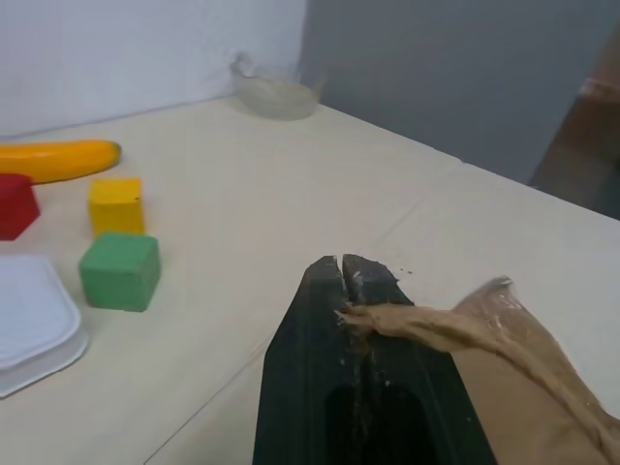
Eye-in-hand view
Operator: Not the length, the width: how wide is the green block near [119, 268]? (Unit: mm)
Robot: The green block near [119, 268]: about 57 mm.
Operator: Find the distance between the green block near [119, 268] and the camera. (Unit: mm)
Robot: Depth: 265 mm.
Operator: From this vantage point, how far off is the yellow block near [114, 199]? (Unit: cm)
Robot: The yellow block near [114, 199] sits about 32.6 cm away.
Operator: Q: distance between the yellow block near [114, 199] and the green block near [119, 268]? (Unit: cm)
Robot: Around 8.9 cm.
